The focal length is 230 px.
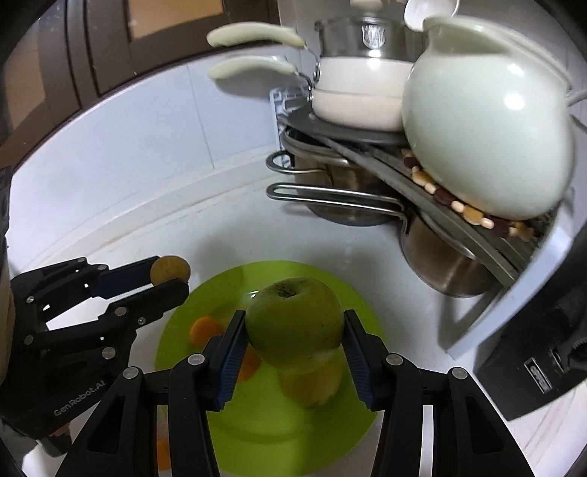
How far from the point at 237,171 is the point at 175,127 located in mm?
141

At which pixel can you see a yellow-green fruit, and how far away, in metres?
(311, 385), 0.141 metres

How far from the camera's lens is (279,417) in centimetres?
15.3

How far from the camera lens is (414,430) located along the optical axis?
0.04 m

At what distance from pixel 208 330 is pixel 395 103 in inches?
11.46

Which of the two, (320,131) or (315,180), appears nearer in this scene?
(320,131)

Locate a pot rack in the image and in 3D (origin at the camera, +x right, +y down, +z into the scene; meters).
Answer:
[366, 144], at (0.075, -0.098, 0.217)

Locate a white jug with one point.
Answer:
(487,132)

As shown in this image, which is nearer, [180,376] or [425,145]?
[180,376]

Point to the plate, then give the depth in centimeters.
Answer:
(291, 445), 12.9 centimeters

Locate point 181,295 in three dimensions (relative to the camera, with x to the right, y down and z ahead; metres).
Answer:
(-0.069, 0.034, 0.127)

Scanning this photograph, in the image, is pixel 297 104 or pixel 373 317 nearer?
pixel 373 317

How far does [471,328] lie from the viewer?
0.13 meters

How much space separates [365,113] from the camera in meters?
0.21

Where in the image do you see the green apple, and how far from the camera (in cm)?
(293, 325), 9.1 cm

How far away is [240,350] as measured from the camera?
9.3 cm

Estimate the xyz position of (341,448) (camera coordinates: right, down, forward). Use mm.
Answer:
(37, 158, 119)

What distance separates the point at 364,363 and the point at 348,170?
22.2 cm

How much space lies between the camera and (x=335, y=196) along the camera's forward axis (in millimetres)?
265

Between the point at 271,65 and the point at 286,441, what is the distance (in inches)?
16.13

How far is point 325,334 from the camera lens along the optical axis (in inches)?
3.60

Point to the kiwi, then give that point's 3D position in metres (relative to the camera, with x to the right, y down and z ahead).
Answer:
[170,269], at (-0.082, 0.020, 0.138)

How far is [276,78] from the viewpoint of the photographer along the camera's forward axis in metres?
0.33
